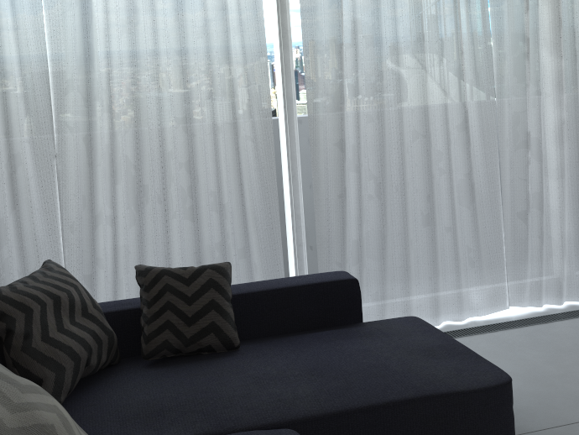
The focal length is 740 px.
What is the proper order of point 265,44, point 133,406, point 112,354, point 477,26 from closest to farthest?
point 133,406, point 112,354, point 265,44, point 477,26

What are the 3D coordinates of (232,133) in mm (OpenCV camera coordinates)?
(-292, -433, 3796)

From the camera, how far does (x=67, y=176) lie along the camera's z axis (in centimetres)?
364

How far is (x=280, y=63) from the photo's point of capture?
3.93 metres

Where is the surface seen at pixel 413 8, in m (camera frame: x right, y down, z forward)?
(0.67, -1.13, 3.93)

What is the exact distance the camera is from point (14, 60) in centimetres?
350

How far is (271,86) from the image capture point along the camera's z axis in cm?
396

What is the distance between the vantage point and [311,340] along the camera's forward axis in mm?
3178

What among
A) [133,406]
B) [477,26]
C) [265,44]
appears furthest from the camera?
[477,26]

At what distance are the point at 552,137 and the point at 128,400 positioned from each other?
9.40 feet

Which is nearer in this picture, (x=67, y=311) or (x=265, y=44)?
(x=67, y=311)

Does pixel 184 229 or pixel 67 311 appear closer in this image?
pixel 67 311

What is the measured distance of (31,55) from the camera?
351 centimetres

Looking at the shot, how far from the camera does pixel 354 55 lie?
3.89 metres

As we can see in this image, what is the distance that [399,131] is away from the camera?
4.02m

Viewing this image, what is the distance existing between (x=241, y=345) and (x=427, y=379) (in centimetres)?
82

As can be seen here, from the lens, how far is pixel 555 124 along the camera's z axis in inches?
169

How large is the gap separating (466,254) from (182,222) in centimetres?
161

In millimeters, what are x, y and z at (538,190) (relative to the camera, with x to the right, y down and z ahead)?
(1430, -160, 4318)

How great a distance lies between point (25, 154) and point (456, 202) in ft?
7.59

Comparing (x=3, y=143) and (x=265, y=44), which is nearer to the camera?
(x=3, y=143)

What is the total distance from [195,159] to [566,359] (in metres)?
2.03

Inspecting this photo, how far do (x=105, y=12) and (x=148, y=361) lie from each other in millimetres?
1686
